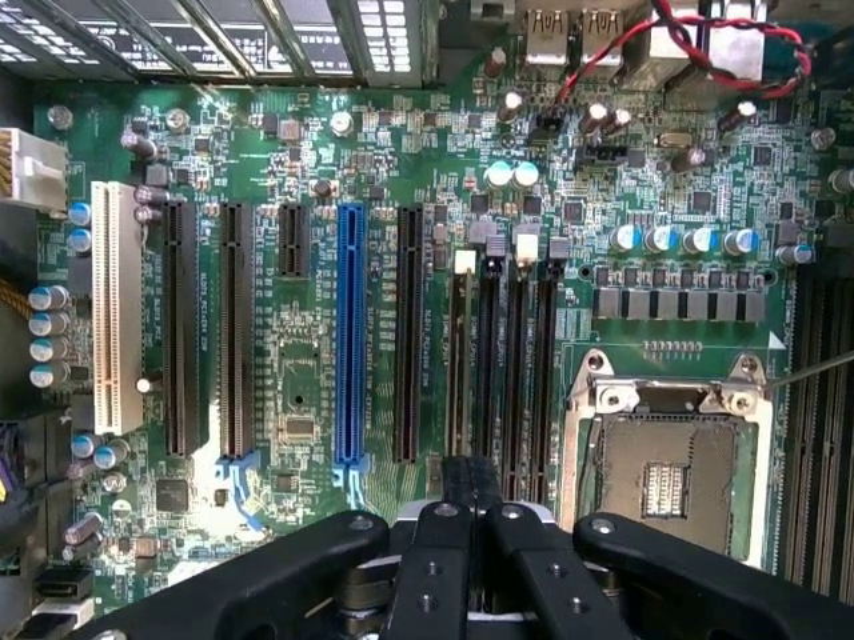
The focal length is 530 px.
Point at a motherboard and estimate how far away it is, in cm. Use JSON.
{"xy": [334, 290], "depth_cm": 19.1}
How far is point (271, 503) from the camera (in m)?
0.197
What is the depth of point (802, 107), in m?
0.186
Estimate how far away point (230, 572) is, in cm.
8.7
